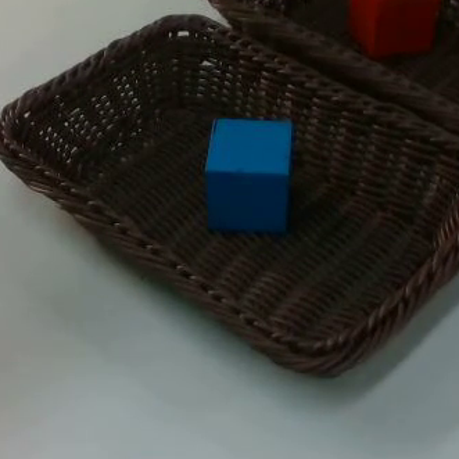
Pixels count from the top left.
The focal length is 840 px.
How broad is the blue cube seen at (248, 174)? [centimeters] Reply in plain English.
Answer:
Width-wise, the blue cube seen at (248, 174) comes in at 4.9 cm.
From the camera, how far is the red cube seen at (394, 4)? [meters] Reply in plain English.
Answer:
The distance between the lens and the red cube seen at (394, 4) is 0.605 m.
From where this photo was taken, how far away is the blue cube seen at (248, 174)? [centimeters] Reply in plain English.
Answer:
The blue cube seen at (248, 174) lies at roughly 49.9 cm from the camera.
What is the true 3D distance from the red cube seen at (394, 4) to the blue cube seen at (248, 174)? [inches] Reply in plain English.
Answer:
In the real scene, the red cube seen at (394, 4) and the blue cube seen at (248, 174) are separated by 8.0 in, point to point.
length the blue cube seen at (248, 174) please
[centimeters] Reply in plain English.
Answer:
Tip to tip, the blue cube seen at (248, 174) measures about 7.0 cm.
